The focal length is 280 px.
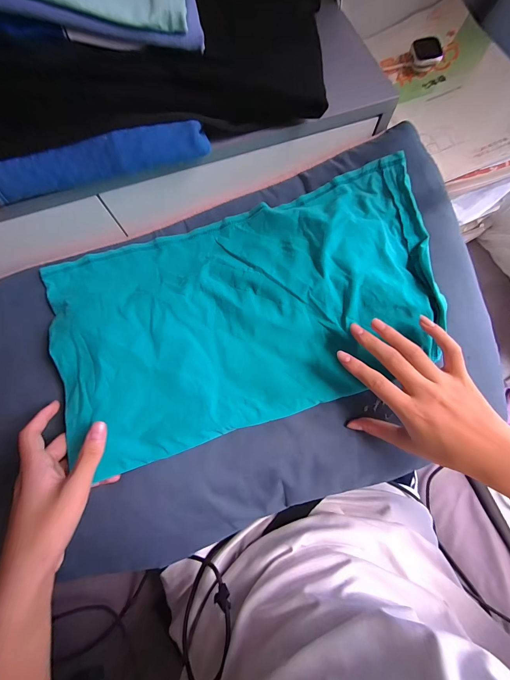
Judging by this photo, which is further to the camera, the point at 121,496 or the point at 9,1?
the point at 121,496

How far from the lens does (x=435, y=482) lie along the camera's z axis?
0.472 metres

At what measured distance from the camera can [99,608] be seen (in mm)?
424

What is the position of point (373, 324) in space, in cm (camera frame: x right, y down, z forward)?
(12.8, -1.8, 30.3)

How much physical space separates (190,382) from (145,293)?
12.8 cm

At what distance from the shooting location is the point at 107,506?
0.340 meters

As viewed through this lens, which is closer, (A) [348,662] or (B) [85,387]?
(A) [348,662]

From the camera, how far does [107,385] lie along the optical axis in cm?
32.6

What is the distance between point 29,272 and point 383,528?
22.32 inches

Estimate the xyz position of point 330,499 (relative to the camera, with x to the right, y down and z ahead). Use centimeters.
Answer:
(10.4, 22.2, 39.6)

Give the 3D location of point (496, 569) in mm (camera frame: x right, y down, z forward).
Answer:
(371, 352, 440)

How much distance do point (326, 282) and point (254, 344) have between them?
4.42 inches

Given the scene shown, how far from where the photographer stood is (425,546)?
355 millimetres

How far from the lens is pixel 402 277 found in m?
0.321

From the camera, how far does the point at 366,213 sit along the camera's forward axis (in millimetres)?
345

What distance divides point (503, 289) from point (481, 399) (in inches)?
15.23

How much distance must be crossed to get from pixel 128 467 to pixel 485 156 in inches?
24.22

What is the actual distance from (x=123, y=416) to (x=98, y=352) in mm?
81

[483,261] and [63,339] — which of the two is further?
[483,261]

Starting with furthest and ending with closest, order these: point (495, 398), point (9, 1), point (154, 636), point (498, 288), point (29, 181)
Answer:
point (498, 288)
point (154, 636)
point (495, 398)
point (29, 181)
point (9, 1)

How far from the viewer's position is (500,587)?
1.414 ft

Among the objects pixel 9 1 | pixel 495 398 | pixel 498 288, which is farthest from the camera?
pixel 498 288

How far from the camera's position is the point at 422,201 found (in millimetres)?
341
